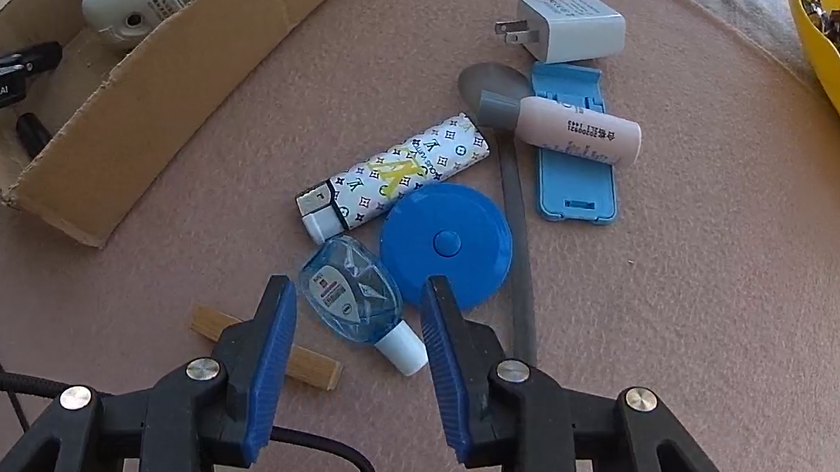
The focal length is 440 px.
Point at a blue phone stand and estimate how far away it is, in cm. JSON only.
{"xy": [577, 180], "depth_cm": 16.7}
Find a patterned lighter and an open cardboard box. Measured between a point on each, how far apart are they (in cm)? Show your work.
Patterned lighter: pixel (404, 173), depth ≈ 17.2 cm
Open cardboard box: pixel (214, 25), depth ≈ 17.1 cm
Offset in the image plane ≈ 10.2 cm
Depth offset = 17.2 − 17.1 = 0.1 cm
Straight-line distance = √(offset in the image plane² + depth offset²) = √(10.2² + 0.1²) = 10.2 cm
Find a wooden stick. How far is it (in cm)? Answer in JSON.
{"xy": [313, 366], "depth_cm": 14.5}
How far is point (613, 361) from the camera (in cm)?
13.8
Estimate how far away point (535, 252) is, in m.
0.162
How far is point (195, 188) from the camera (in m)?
0.192
